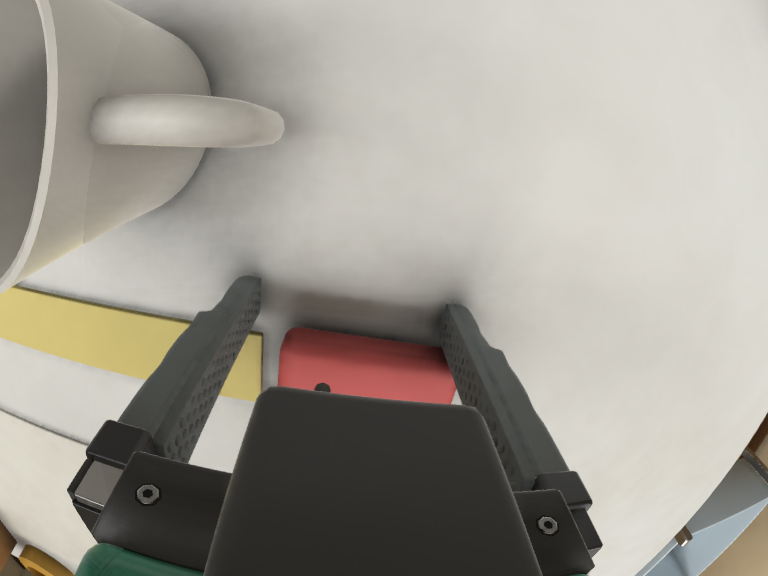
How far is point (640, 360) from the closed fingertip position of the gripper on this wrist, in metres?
0.176

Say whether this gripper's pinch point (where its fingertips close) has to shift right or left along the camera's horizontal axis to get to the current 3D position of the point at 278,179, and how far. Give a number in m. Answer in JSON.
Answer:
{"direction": "left", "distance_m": 0.028}

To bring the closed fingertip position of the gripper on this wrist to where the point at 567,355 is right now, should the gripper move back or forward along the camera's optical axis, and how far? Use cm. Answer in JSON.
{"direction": "forward", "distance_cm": 2.0}

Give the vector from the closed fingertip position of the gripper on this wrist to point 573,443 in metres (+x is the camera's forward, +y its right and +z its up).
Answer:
(0.048, 0.138, -0.093)

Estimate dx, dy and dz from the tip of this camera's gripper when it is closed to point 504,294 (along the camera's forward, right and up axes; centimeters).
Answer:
(0.4, 7.0, 0.6)

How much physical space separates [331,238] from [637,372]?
0.197 metres

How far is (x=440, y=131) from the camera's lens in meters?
0.143

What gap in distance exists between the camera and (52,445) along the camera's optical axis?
0.636 feet

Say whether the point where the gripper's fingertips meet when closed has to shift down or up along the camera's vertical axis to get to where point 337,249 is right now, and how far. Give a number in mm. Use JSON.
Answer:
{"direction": "up", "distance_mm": 25}

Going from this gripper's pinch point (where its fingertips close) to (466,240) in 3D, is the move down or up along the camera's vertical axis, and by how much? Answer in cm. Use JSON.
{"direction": "up", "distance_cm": 2.9}

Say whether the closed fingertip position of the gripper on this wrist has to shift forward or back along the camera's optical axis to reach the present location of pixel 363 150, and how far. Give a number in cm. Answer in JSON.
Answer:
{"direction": "back", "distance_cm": 2.3}

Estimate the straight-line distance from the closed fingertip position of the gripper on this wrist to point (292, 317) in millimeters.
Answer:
28

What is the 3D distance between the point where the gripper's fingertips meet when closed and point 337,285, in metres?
0.012

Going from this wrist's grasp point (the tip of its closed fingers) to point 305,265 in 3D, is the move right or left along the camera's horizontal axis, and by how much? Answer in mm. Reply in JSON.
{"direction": "left", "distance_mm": 19}

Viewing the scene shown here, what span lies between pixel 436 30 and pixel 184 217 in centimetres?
13.0

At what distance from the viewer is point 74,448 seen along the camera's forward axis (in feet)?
0.638

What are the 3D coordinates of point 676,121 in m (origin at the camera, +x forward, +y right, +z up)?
(0.143, 0.149, 0.085)

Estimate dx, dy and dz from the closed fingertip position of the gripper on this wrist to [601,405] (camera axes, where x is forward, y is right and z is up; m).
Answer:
(0.038, 0.149, -0.065)

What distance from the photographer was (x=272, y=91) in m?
0.133

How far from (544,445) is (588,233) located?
4.49 inches
